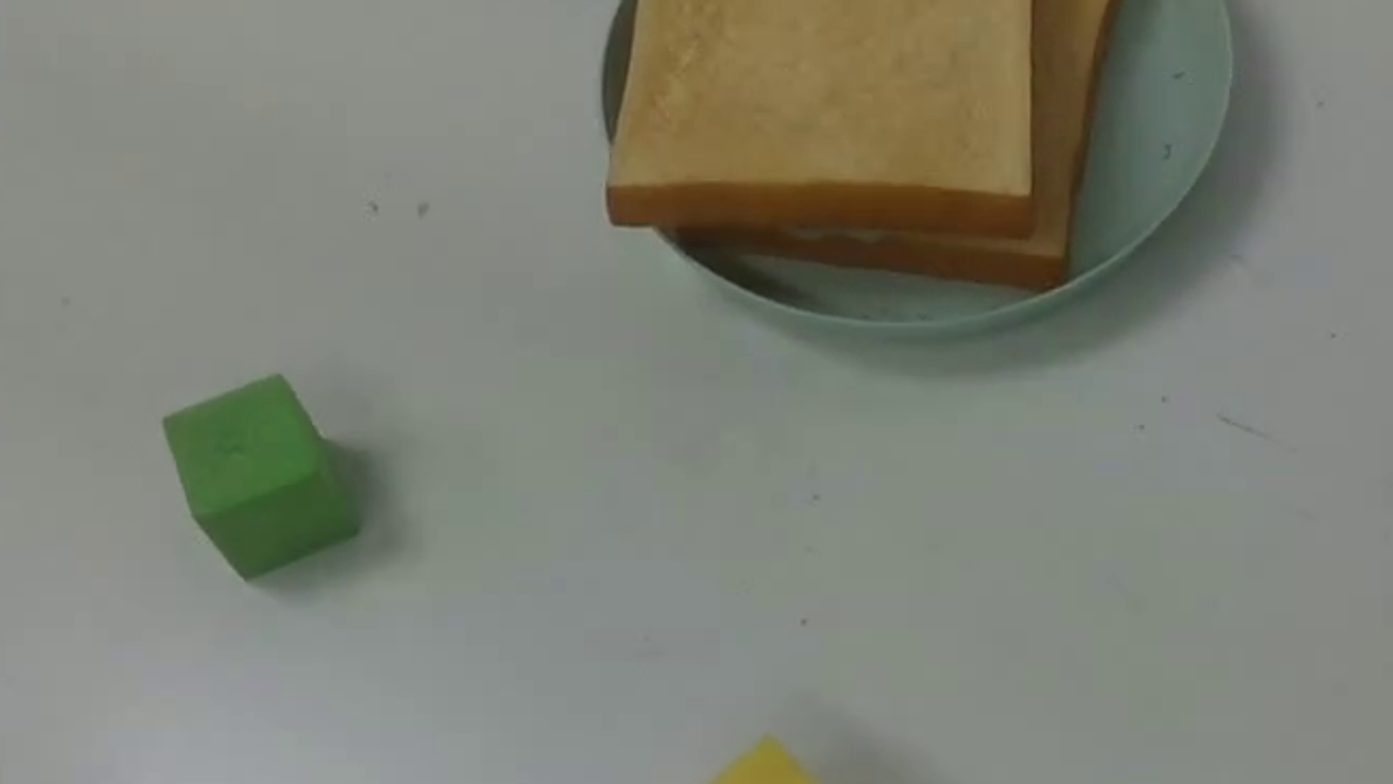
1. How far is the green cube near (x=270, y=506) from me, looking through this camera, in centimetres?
50.7 centimetres
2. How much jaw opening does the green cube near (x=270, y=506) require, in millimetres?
38 millimetres
